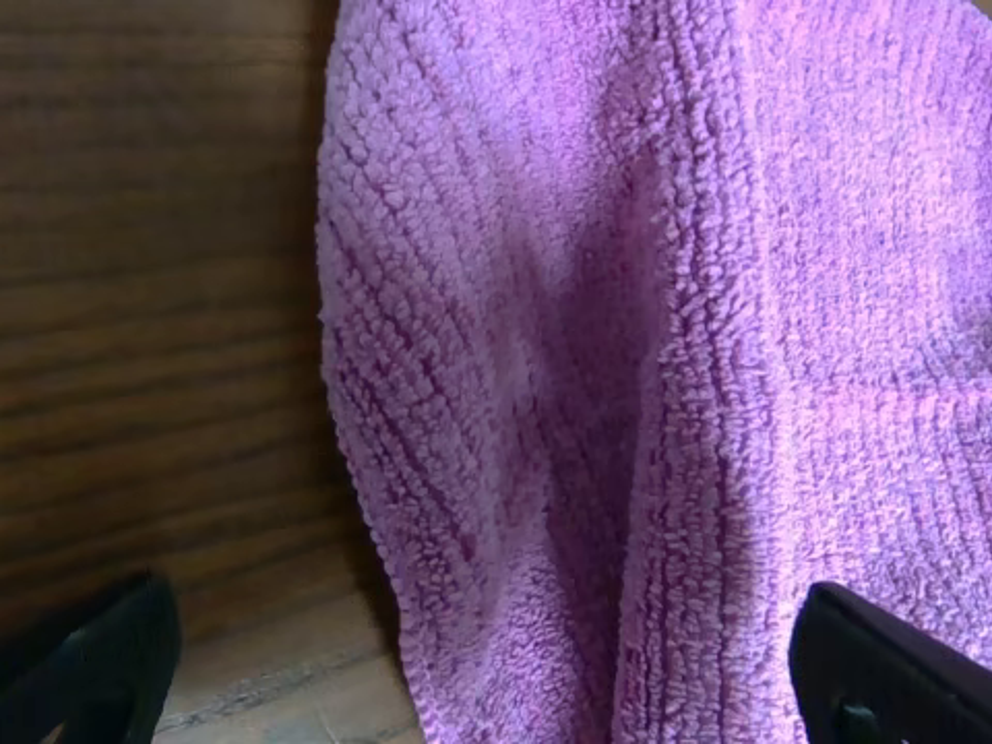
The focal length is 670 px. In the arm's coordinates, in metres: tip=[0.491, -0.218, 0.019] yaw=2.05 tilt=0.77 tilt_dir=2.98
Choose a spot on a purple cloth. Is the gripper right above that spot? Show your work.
Purple cloth: at (703, 383)
Going straight down, the gripper lands at: (424, 590)
Error right in the image ≈ 0.045 m
Error up in the image ≈ 0.035 m
Image right, in the arm's axes = (cos(yaw), sin(yaw)) = (cos(2.05), sin(2.05)) = (-0.461, 0.887)
Image up, in the arm's axes = (-sin(yaw), cos(yaw)) = (-0.887, -0.461)
Move = error right * image right + error up * image up = 0.045 * (-0.461, 0.887) + 0.035 * (-0.887, -0.461) = (-0.052, 0.024) m
Goal = tip + move = (0.491, -0.218) + (-0.052, 0.024) = (0.439, -0.194) m
Length of the move = sqrt((-0.052)^2 + 0.024^2) = 0.057 m
Lined up (within 0.02 m)? 0.057 >= 0.02, so no
